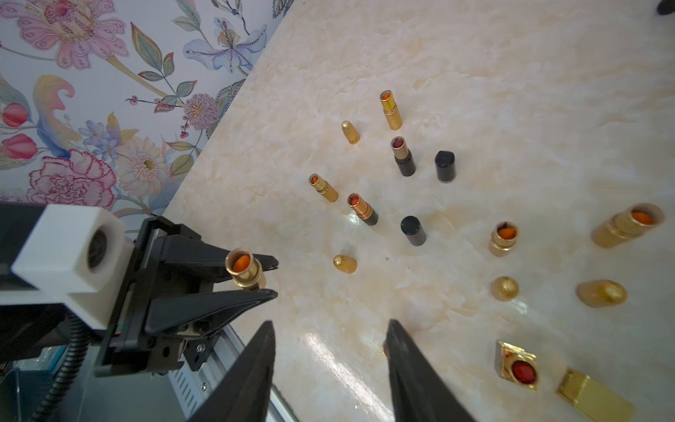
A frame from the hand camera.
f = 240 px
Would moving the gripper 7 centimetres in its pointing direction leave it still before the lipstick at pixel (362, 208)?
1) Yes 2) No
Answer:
1) Yes
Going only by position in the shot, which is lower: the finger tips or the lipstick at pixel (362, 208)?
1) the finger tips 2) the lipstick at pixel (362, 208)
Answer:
1) the finger tips
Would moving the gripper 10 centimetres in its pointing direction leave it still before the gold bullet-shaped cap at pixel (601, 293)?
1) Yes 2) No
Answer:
2) No
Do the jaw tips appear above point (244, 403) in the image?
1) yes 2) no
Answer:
1) yes
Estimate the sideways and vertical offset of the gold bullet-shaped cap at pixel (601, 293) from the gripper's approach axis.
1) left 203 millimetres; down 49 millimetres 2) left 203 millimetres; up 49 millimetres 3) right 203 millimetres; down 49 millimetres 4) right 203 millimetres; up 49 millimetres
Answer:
3) right 203 millimetres; down 49 millimetres
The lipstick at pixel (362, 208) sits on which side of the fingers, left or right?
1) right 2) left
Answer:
1) right
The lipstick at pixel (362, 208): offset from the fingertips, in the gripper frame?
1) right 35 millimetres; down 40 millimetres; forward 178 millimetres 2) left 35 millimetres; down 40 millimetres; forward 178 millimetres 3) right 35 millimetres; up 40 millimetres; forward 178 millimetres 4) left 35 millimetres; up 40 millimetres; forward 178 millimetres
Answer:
1) right 35 millimetres; down 40 millimetres; forward 178 millimetres
